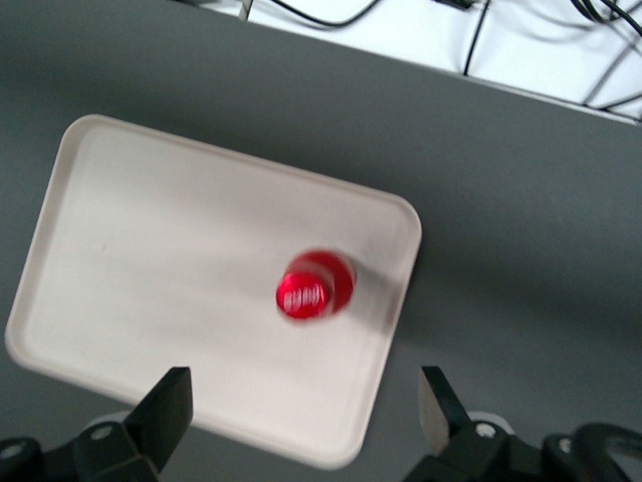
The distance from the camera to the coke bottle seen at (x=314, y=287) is 19.7cm.
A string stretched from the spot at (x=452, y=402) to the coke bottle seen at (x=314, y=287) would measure 9.8cm.
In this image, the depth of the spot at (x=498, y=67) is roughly 38.0cm.
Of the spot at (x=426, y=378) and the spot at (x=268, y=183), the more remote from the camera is the spot at (x=268, y=183).
